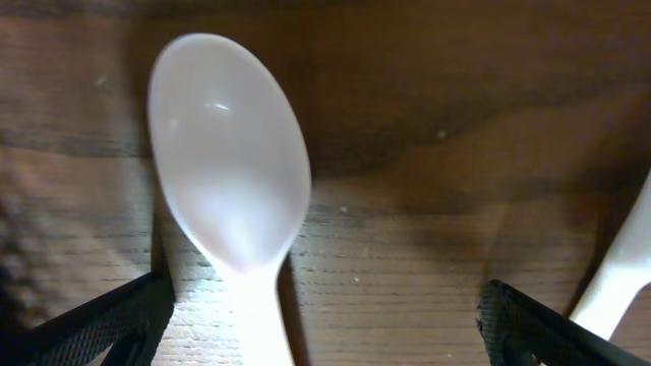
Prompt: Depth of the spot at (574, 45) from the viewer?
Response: 0.069 m

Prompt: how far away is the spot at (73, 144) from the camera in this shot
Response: 0.077 m

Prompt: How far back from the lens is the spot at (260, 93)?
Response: 0.071 m

